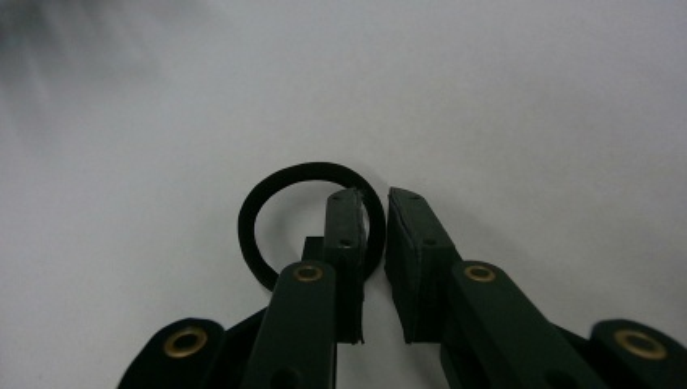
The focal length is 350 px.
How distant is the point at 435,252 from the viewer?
7.1 cm

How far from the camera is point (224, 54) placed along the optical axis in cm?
16.7

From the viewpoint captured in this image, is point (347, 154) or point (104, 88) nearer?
point (347, 154)

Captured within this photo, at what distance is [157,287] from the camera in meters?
0.120

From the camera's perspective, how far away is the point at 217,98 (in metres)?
0.155

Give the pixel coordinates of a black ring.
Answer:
(268, 201)

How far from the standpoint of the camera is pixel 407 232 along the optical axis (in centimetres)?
8.0

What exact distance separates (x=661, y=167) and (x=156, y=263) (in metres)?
0.168

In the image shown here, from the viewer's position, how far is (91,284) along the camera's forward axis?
0.126m

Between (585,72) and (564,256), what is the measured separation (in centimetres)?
7.2

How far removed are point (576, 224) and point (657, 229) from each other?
2.1 cm

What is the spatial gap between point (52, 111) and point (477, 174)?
0.653ft

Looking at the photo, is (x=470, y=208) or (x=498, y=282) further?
(x=470, y=208)

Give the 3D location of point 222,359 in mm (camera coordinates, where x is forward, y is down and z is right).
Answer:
(53, 25, -18)

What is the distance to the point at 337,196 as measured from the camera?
9.4 centimetres

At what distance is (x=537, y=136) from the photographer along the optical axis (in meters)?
0.119

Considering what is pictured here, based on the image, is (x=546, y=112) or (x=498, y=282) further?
(x=546, y=112)

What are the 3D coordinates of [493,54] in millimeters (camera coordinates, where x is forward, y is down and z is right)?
(138, -56, 60)
